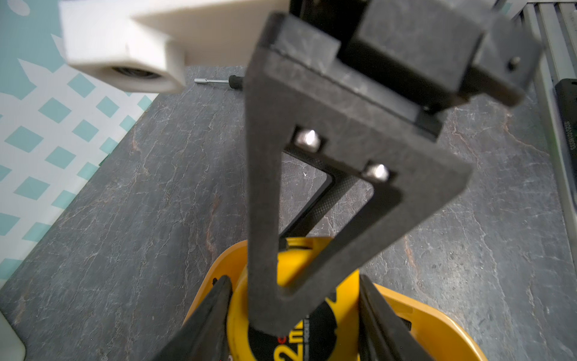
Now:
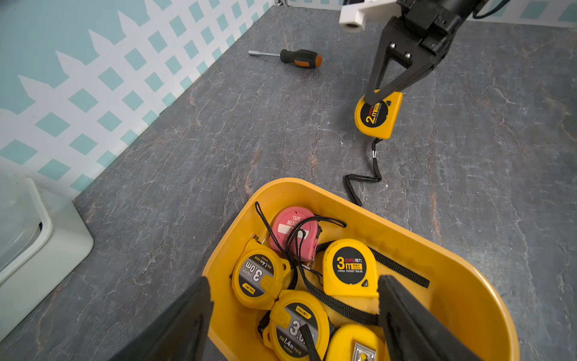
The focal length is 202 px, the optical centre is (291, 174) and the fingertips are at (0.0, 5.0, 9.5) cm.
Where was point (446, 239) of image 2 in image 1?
[421, 269]
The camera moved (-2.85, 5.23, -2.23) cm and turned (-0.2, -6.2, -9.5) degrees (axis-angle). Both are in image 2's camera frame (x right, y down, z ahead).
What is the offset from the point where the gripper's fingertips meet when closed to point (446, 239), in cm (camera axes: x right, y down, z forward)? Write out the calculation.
Match in image 1: (421, 269)
Lens distortion: small
With the camera's turn undone = (421, 269) rotated by (0.2, 6.2, 9.5) degrees = (435, 299)
Parallax in y = 299 - 239 = 60 px
Pixels from centre = 299 - 174 = 125 px
Depth = (focal length × move down - pixels from centre × move ahead) / parallax = (202 × 5.23 - 125 × (-2.23)) / 60 = (1056.46 - (-278.75)) / 60 = 1335.21 / 60 = 22.3 cm
Right of the camera ≈ 17.1 cm
Down from the camera ≈ 6.8 cm
From the fingertips = (right, down, depth) - fingertips = (17.1, 6.8, 22.3) - (0.0, 5.0, 9.5) = (17.1, 1.8, 12.8) cm
Between the fingers? no
